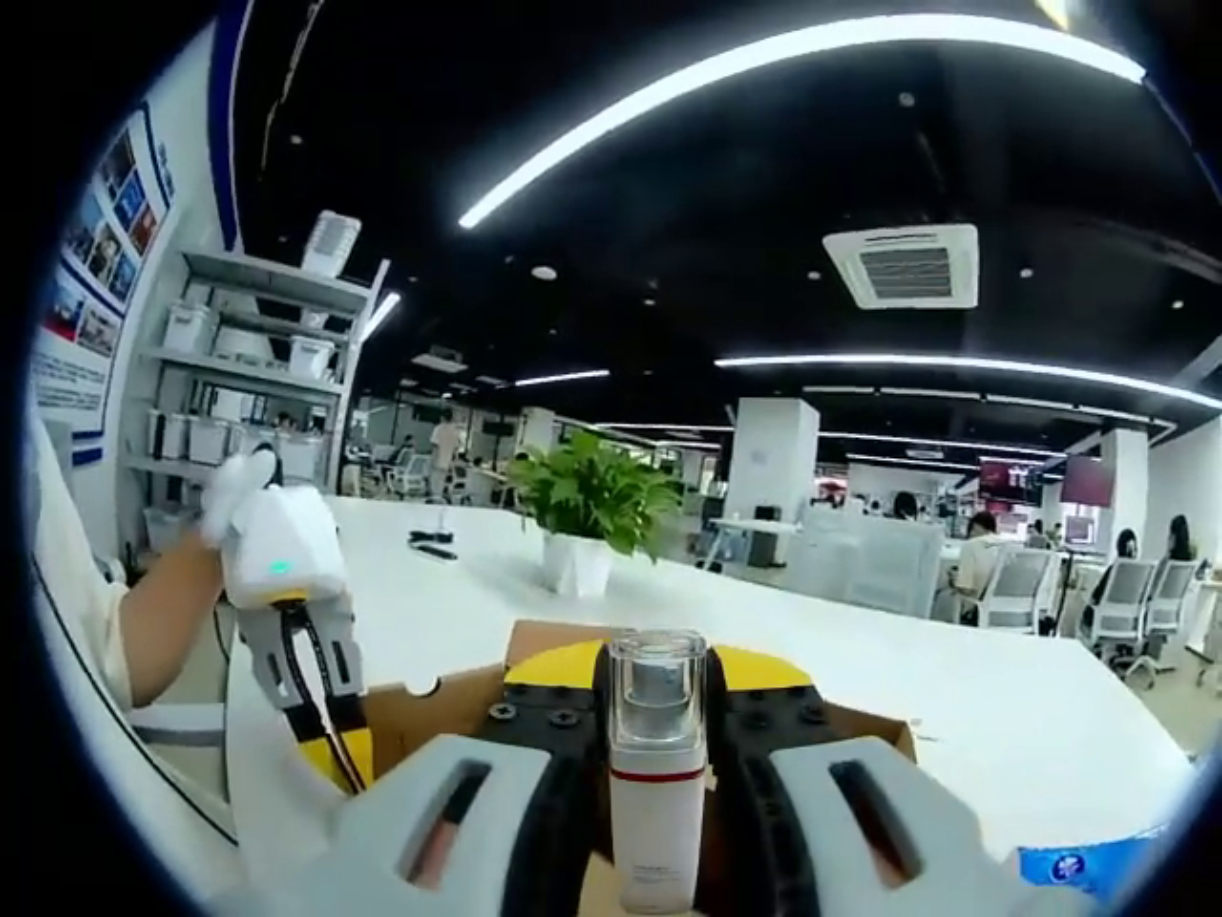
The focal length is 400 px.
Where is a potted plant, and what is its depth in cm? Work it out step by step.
Location: (596, 501)
Endpoints: (543, 528), (670, 485)
Size in the image = sqrt((670 - 543)**2 + (528 - 485)**2) = 134 px
Real size ~ 27.0 cm
Distance = focal length * real size / size in the image = 400 * 27.0 / 134 = 80.6 cm
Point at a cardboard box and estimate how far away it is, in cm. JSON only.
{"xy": [405, 717], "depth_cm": 20.4}
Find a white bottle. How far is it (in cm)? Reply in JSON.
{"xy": [655, 730], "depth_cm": 8.9}
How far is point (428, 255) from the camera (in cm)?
294.2
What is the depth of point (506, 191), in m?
1.96
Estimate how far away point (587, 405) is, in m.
5.20
